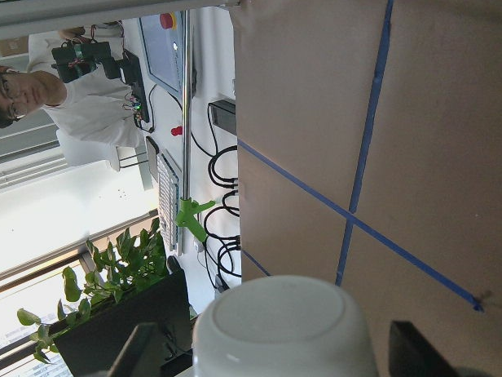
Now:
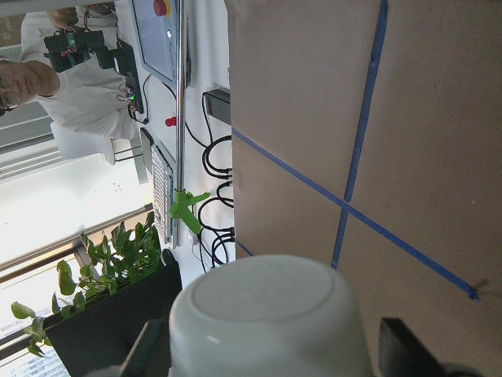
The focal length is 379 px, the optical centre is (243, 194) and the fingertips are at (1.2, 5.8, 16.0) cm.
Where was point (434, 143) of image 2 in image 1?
[438, 156]
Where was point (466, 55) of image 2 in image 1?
[468, 73]
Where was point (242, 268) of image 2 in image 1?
[257, 288]
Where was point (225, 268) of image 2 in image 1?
[241, 288]
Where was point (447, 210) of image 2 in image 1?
[451, 223]
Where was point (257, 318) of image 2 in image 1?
[274, 339]
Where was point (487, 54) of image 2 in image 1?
[488, 73]
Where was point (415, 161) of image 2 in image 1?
[419, 174]
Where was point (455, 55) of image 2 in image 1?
[457, 72]
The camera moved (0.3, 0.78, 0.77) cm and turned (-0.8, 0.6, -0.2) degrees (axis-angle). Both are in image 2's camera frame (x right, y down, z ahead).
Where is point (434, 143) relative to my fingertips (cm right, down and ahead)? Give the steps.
Same point in image 1: (438, 156)
Lens distortion: small
With the camera's turn undone = (438, 156) rotated by (0.8, -0.6, 0.2) degrees = (433, 152)
Shift in y = 152 - 143 = 9 px, too small to triangulate
Estimated depth ≈ 32.6 cm
Right of the camera = (x - centre x) × depth / focal length = (434 - 243) × 32.6 / 379 = 16.4 cm
Down from the camera = (y - centre y) × depth / focal length = (143 - 194) × 32.6 / 379 = -4.4 cm
From the fingertips = (right, down, depth) - fingertips = (16.4, -4.4, 32.6) - (1.2, 5.8, 16.0) = (15.2, -10.2, 16.6) cm
Between the fingers? no
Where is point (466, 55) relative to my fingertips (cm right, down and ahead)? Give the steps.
Same point in image 1: (468, 73)
Lens distortion: small
With the camera's turn undone = (468, 73) rotated by (0.8, -0.6, 0.2) degrees = (464, 69)
Shift in y = 69 - 55 = 14 px
Pixels from centre = 69 - 194 = -125 px
Depth = (focal length × move down - pixels from centre × move ahead) / shift = (379 × 0.78 - (-125) × 0.77) / 14 = (295.62 - (-96.25)) / 14 = 391.87 / 14 = 28.0 cm
Right of the camera = (x - centre x) × depth / focal length = (466 - 243) × 28.0 / 379 = 16.5 cm
Down from the camera = (y - centre y) × depth / focal length = (55 - 194) × 28.0 / 379 = -10.3 cm
From the fingertips = (right, down, depth) - fingertips = (16.5, -10.3, 28.0) - (1.2, 5.8, 16.0) = (15.3, -16.1, 12.0) cm
Between the fingers? no
